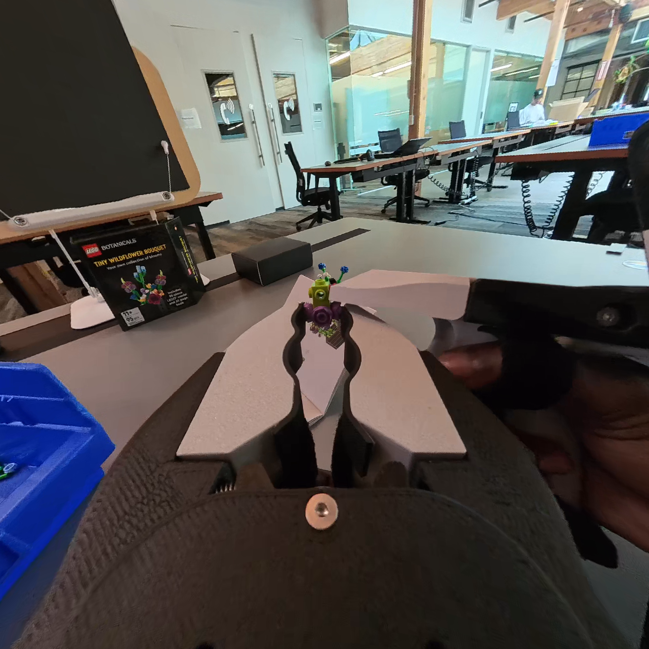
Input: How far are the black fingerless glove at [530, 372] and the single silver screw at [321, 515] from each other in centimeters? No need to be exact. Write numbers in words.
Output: nine centimetres
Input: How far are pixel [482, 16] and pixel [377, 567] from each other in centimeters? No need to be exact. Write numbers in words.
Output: seven hundred ninety-four centimetres
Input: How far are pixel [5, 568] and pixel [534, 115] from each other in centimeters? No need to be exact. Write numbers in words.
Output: six hundred twenty-five centimetres
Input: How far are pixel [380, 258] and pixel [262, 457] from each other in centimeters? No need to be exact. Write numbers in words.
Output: fifty-three centimetres
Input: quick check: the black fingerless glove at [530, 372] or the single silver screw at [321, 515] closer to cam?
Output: the single silver screw
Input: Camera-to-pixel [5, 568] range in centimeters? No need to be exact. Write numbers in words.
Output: fifteen centimetres
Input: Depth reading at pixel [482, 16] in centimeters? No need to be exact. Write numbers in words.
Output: four hundred ninety-one centimetres
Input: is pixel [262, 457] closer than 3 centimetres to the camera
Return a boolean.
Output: false
